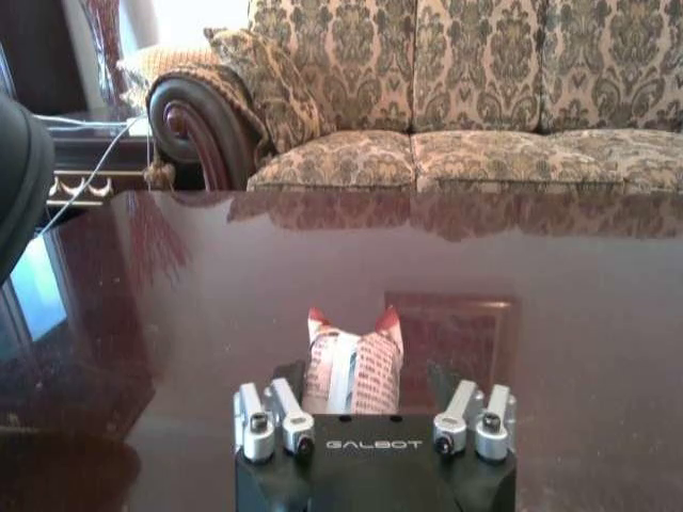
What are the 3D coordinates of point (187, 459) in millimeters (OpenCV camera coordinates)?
(-106, 99, 230)

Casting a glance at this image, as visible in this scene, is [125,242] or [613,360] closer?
[613,360]

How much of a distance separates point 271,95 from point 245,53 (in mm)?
130

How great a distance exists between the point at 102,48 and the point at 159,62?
21.48 inches

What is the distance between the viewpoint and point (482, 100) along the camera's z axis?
1456 mm

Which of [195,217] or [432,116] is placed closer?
[195,217]

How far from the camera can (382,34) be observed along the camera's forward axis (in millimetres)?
1471

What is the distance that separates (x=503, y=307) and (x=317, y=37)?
1.395 m

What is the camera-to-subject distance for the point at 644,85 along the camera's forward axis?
1.352 metres

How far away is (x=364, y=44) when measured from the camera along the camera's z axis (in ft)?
4.849

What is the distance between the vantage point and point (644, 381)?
27.1 centimetres

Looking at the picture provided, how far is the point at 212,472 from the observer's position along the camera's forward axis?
223mm

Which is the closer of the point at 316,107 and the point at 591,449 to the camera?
the point at 591,449

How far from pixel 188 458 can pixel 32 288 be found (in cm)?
33.7

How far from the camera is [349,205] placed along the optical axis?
612 mm

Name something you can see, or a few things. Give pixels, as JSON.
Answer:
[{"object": "red-and-white printed wrapper", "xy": [353, 362]}]

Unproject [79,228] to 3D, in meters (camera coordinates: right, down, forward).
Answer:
(-0.429, -0.039, 0.552)

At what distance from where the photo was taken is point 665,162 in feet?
3.183
